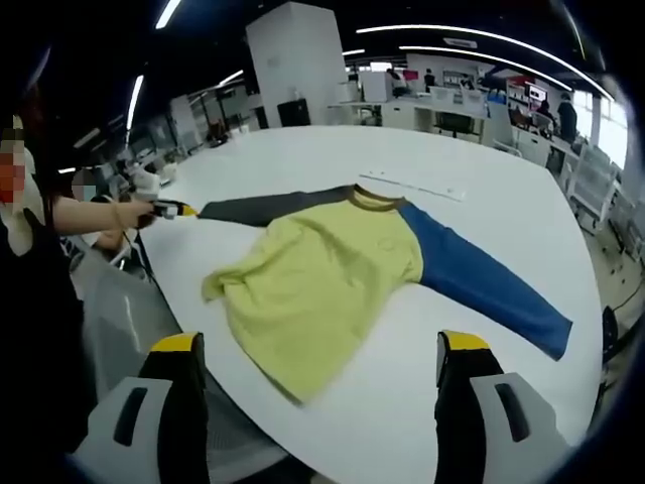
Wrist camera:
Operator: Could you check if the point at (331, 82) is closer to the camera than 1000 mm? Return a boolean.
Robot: False
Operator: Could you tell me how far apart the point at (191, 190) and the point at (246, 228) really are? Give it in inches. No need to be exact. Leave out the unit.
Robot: 21
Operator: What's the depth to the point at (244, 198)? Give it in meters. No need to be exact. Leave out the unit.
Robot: 0.60
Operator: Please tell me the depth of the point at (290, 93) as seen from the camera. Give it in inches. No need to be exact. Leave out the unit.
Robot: 100
